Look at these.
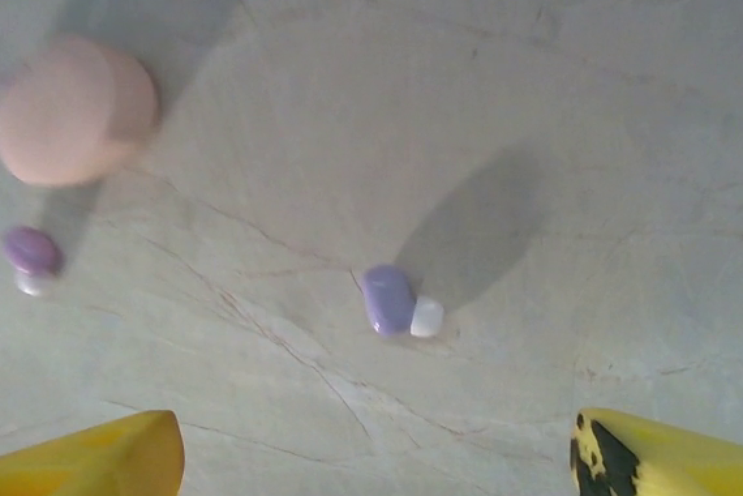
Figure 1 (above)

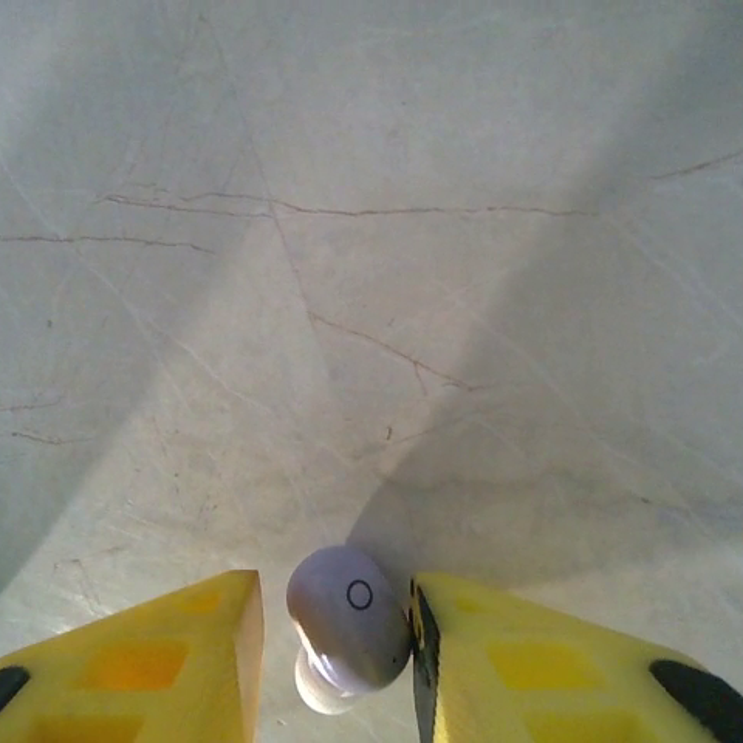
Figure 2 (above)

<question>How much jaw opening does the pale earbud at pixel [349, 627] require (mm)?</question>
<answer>Best guess: 16mm.</answer>
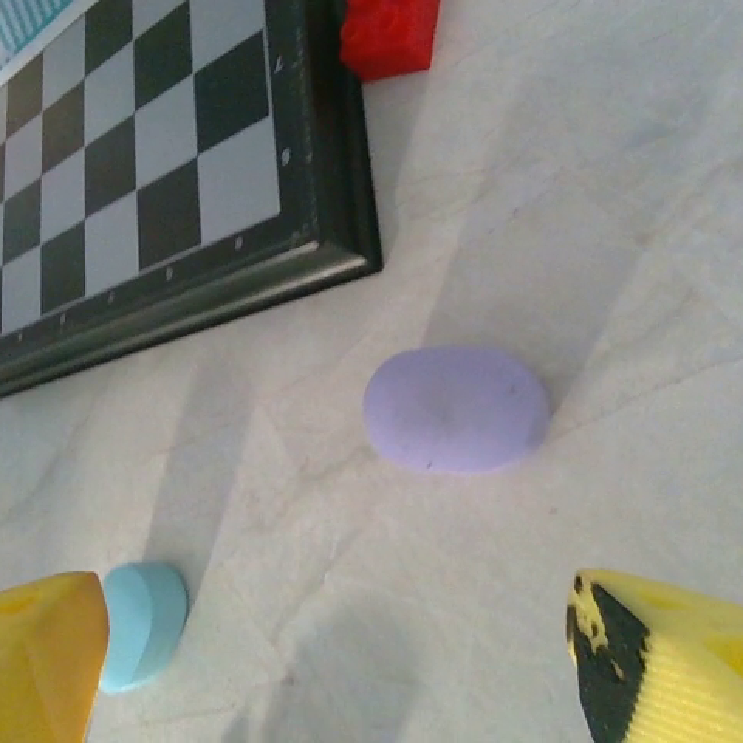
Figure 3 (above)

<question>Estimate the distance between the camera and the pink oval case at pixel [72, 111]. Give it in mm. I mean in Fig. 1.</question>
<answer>Approximately 166mm.</answer>
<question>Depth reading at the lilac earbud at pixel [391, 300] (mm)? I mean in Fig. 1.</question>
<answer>Estimated at 152mm.</answer>
